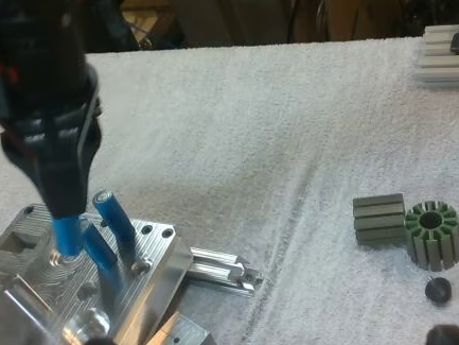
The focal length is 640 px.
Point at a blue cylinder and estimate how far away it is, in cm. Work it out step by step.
Position in the image: (105, 201)
Edges: (101, 191), (135, 258)
Size in the image = sqrt((135 - 101)^2 + (258 - 191)^2) = 75 px
Actual size ≈ 6.3 cm
Depth = focal length * actual size / size in the image = 640 * 6.3 / 75 = 53.8 cm
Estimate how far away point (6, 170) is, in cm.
78.6
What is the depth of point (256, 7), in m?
1.553
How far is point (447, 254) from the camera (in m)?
0.498
